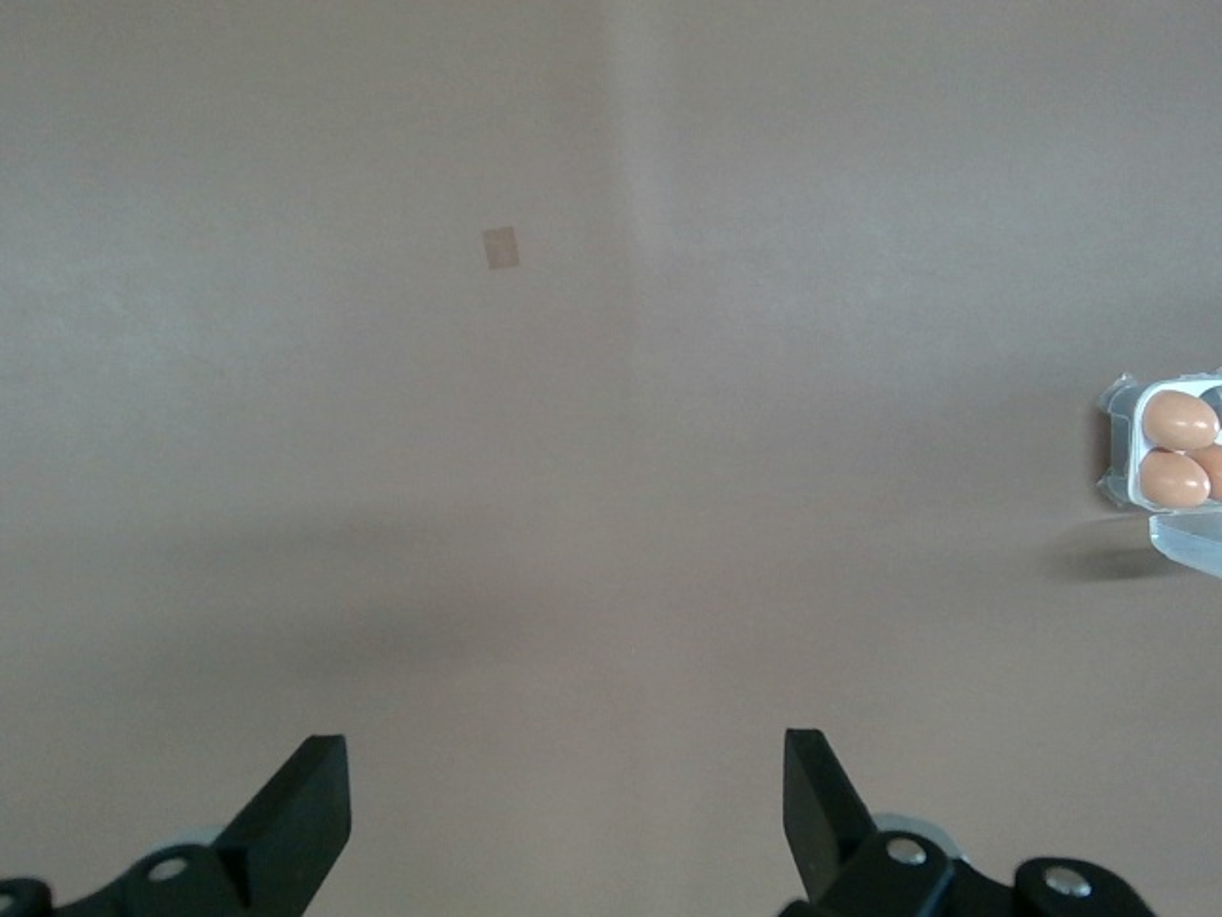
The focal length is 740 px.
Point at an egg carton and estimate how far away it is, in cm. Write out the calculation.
Position in the image: (1186, 530)
Opposite edges: (1159, 381), (1159, 551)
Size in pixels = 551 - 381 = 170 px
Physical size ~ 13.0 cm
Depth = focal length * physical size / size in pixels = 740 * 13.0 / 170 = 56.6 cm
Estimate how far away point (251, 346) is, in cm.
55.7
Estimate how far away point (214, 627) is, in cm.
58.4
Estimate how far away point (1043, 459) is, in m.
0.593
